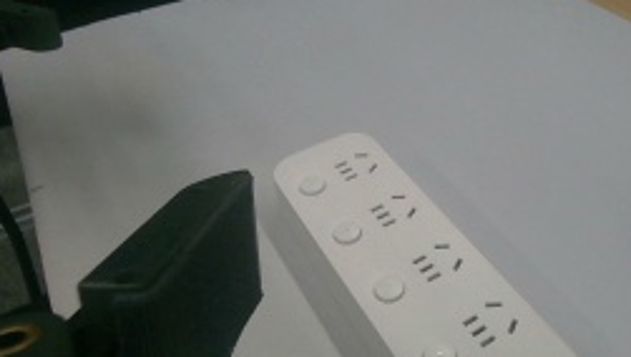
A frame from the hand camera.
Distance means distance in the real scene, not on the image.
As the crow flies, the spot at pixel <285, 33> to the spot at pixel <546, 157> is 267 millimeters.
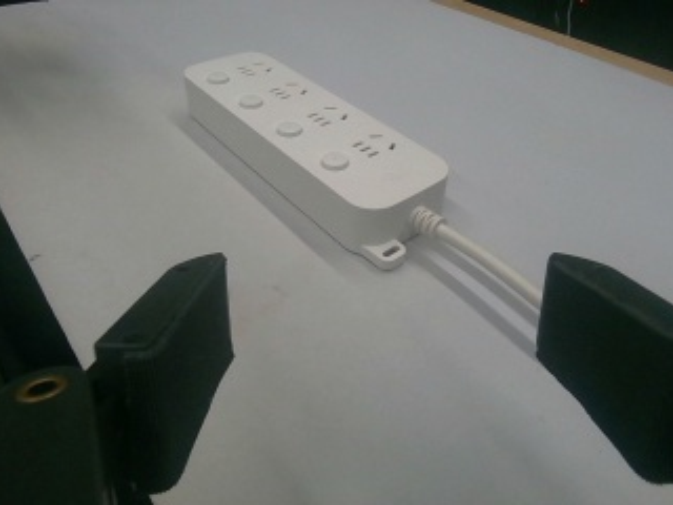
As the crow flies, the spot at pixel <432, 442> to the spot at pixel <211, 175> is 199 millimeters.
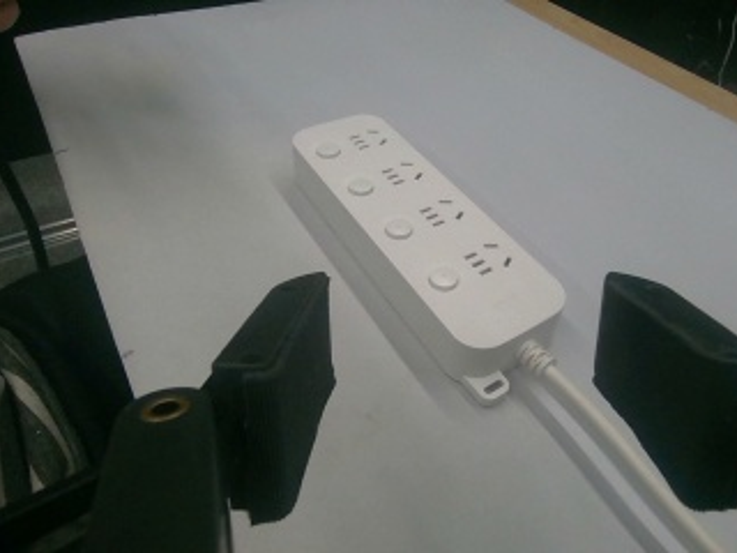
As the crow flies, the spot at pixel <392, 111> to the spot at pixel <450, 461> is 296 millimeters.
